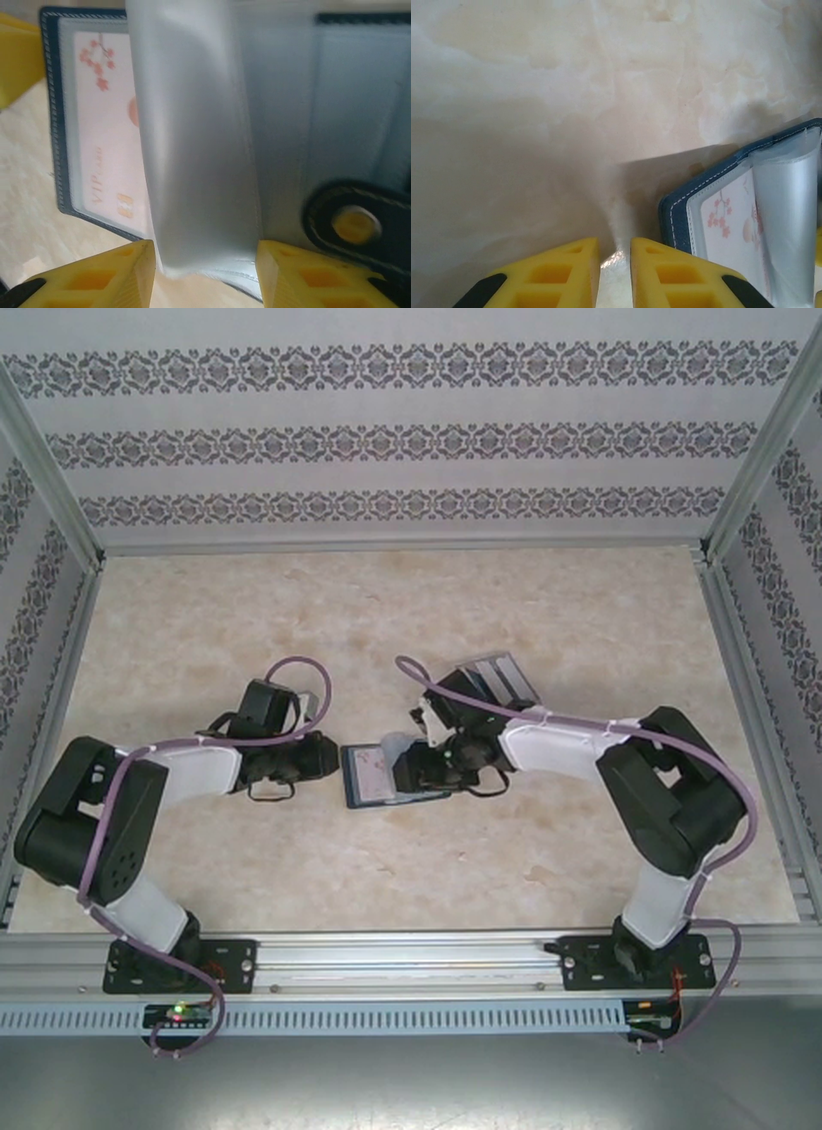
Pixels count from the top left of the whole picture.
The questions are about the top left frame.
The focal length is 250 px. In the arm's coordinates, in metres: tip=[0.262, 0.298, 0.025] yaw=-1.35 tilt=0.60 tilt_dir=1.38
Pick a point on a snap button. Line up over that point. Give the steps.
Snap button: pixel (352, 224)
Spot straight below the gripper: (210, 249)
Gap right in the picture ≈ 0.045 m
Gap up in the picture ≈ 0.021 m
Picture right, in the arm's axes = (cos(yaw), sin(yaw)) = (cos(-1.35), sin(-1.35)) = (0.219, -0.976)
Picture up, in the arm's axes = (-sin(yaw), cos(yaw)) = (0.976, 0.219)
Move = gap right · picture right + gap up · picture up = 0.045 · (0.219, -0.976) + 0.021 · (0.976, 0.219) = (0.030, -0.039) m
Goal = tip + move = (0.262, 0.298) + (0.030, -0.039) = (0.292, 0.259) m
Length of the move = √(0.030² + (-0.039)²) = 0.049 m
Lined up before moving (within 0.02 m)? 0.049 ≥ 0.02, so no
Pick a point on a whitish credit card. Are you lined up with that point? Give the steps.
Whitish credit card: pixel (106, 128)
Spot straight below the gripper: (210, 249)
Gap right in the picture ≈ -0.054 m
Gap up in the picture ≈ 0.042 m
Picture right, in the arm's axes = (cos(yaw), sin(yaw)) = (cos(-1.35), sin(-1.35)) = (0.219, -0.976)
Picture up, in the arm's axes = (-sin(yaw), cos(yaw)) = (0.976, 0.219)
Move = gap right · picture right + gap up · picture up = -0.054 · (0.219, -0.976) + 0.042 · (0.976, 0.219) = (0.029, 0.062) m
Goal = tip + move = (0.262, 0.298) + (0.029, 0.062) = (0.291, 0.360) m
Length of the move = √(0.029² + 0.062²) = 0.068 m
Lined up (within 0.02 m)? 0.068 ≥ 0.02, so no
